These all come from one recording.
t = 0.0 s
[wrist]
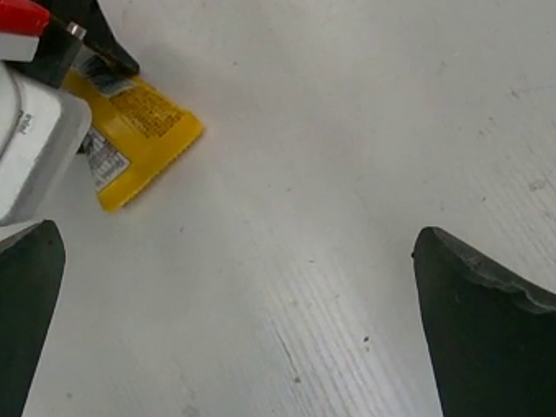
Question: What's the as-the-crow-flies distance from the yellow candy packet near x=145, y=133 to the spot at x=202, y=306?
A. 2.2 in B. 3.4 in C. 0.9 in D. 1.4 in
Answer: B.

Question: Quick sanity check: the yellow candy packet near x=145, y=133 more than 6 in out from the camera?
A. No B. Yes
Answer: B.

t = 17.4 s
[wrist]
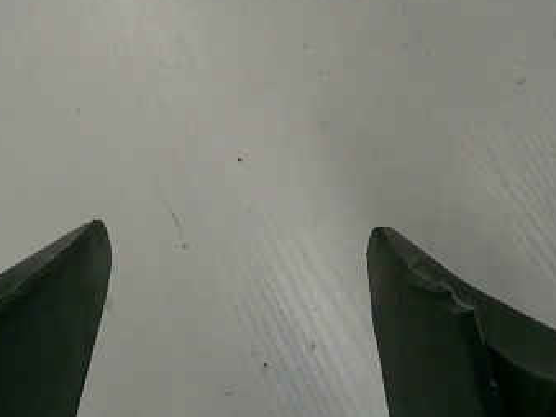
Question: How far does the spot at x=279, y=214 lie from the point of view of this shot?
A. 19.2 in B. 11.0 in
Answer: B.

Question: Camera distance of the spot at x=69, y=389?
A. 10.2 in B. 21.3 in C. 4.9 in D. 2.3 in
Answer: C.

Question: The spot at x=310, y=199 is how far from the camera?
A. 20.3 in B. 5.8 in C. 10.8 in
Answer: C.

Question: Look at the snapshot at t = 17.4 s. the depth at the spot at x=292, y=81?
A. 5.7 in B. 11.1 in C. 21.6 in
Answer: B.

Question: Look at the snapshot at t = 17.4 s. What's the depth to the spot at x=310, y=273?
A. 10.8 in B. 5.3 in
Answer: A.

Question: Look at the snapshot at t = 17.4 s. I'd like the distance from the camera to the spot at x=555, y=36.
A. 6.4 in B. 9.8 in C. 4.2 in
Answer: B.

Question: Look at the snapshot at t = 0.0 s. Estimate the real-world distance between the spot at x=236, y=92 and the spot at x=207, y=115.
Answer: 0.7 in

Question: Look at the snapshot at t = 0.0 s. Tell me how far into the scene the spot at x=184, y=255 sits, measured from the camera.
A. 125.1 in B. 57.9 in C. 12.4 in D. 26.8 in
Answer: C.

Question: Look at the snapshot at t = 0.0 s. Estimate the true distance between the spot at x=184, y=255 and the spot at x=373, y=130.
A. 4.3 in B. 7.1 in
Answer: A.

